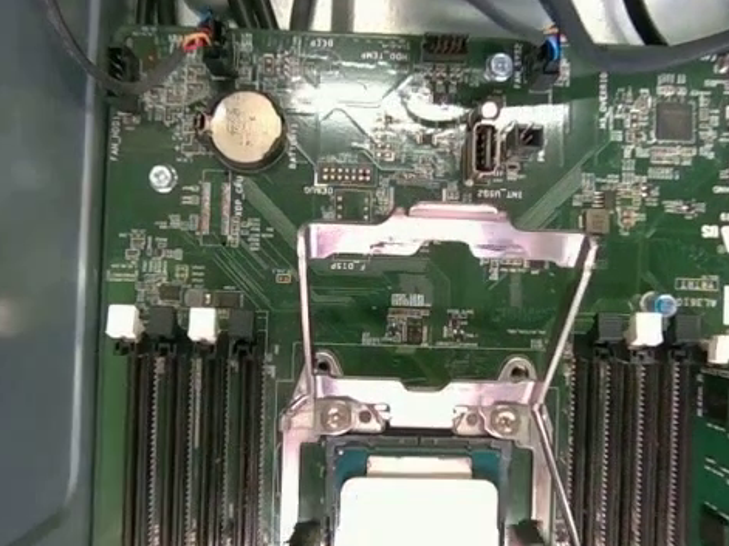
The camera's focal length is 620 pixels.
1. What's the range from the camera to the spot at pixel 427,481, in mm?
163 mm
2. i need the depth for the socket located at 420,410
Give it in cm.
16.7 cm
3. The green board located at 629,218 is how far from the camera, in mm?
174 mm
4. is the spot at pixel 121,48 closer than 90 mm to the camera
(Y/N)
N
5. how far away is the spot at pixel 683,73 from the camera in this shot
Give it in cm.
17.7 cm
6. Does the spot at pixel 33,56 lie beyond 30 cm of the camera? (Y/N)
N
